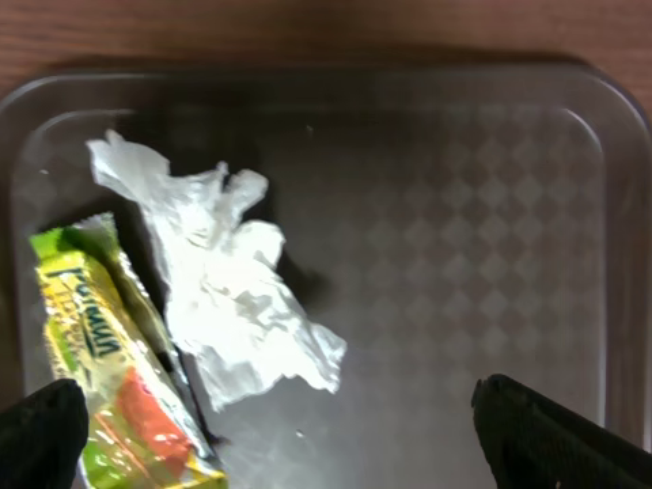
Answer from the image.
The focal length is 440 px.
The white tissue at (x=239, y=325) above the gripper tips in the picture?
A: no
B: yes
B
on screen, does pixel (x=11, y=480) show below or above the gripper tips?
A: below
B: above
A
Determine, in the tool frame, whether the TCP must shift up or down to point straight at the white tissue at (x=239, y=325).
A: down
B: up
A
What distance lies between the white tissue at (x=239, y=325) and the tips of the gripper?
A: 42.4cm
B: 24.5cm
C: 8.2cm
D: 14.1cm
C
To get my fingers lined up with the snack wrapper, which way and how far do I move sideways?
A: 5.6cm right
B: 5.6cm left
B
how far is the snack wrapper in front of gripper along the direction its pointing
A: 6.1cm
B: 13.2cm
A
